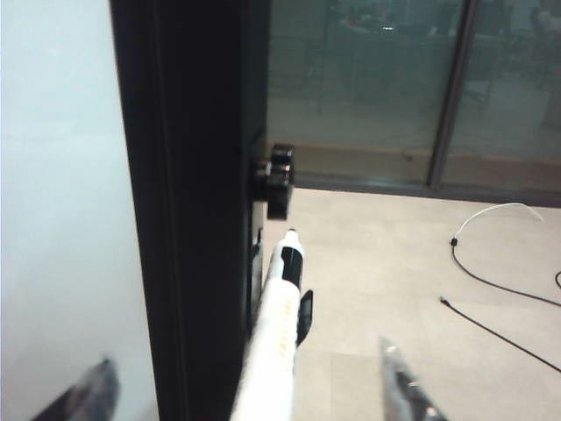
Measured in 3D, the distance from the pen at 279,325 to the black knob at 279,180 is 4.7 cm.
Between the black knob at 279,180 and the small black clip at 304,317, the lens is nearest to the black knob.
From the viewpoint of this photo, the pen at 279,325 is 12.6 cm away.
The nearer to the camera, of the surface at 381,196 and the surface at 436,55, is the surface at 436,55.
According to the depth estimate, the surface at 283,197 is 11.3 cm from the camera.
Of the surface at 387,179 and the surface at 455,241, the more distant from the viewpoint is the surface at 387,179.
